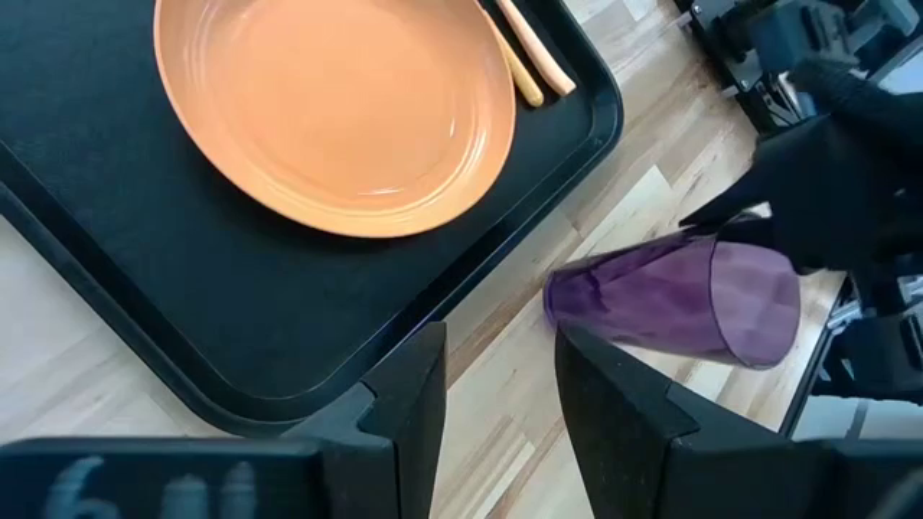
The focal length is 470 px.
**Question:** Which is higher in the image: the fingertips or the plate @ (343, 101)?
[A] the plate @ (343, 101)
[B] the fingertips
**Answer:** [A]

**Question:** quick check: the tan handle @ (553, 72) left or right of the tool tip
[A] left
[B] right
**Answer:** [B]

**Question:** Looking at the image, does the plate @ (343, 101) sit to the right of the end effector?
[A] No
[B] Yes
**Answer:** [A]

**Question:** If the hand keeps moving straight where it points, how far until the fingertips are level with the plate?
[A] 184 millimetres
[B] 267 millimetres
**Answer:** [B]

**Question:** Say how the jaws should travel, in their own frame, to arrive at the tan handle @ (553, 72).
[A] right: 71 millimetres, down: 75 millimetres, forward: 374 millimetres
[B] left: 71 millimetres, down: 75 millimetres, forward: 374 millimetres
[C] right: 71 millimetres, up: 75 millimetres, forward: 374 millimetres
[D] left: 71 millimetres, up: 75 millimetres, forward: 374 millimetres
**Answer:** [C]

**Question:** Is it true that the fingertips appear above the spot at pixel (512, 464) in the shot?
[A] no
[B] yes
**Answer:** [B]

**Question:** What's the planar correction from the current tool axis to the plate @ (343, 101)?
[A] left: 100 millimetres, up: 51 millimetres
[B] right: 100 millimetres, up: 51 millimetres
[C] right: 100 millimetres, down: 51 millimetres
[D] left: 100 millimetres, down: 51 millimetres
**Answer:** [A]

